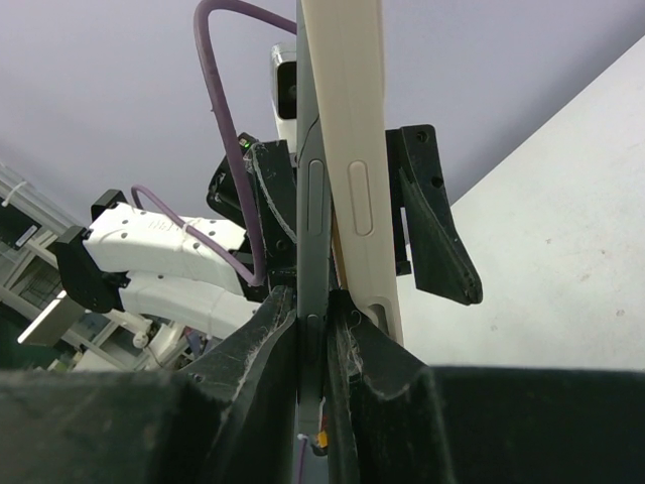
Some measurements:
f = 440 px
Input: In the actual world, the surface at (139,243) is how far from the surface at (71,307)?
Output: 688 millimetres.
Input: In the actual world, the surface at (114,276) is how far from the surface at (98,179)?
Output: 307 millimetres.
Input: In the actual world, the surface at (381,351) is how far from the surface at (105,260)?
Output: 446 millimetres.
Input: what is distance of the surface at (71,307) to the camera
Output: 985 millimetres.
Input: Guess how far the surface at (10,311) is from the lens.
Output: 2922 millimetres.
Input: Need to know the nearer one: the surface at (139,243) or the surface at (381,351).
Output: The surface at (381,351).
